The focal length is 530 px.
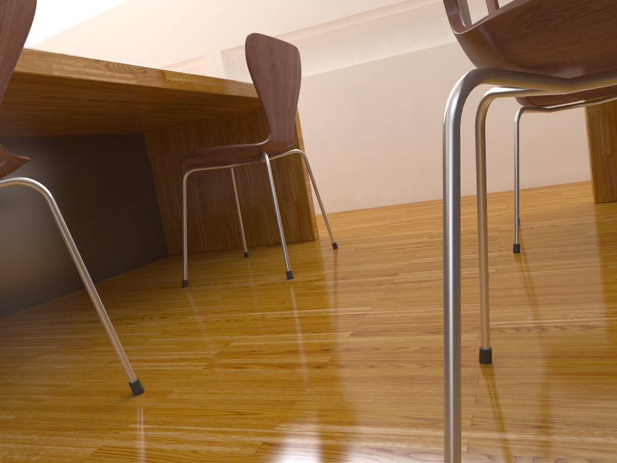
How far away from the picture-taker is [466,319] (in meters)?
0.95

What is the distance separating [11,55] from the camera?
0.73 meters

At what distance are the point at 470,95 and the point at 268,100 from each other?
1.55 m

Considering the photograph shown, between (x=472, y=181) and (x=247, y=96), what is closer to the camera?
(x=247, y=96)

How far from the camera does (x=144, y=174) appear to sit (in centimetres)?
235

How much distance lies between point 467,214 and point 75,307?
1499 mm

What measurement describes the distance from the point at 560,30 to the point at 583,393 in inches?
18.0

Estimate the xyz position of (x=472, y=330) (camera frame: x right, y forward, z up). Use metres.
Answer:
(0.27, 0.88, -0.16)

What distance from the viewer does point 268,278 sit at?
1.58 m

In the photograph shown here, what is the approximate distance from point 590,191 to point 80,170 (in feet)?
6.75

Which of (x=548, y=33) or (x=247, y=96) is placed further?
(x=247, y=96)

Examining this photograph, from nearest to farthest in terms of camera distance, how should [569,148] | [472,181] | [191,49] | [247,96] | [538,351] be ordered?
[538,351], [247,96], [569,148], [472,181], [191,49]

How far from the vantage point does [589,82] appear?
46cm

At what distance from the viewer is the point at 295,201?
7.11 feet

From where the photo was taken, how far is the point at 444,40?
295cm

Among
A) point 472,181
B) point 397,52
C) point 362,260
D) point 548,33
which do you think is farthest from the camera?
point 397,52

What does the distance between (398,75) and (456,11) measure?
256 cm

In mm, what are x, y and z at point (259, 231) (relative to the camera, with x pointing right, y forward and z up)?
(-207, 2253, 1)

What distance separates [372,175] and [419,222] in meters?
0.89

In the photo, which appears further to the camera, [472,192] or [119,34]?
[119,34]

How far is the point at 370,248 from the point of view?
1.79 meters

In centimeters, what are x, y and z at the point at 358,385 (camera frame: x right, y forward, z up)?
(7, 75, -22)

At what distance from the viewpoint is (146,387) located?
876mm
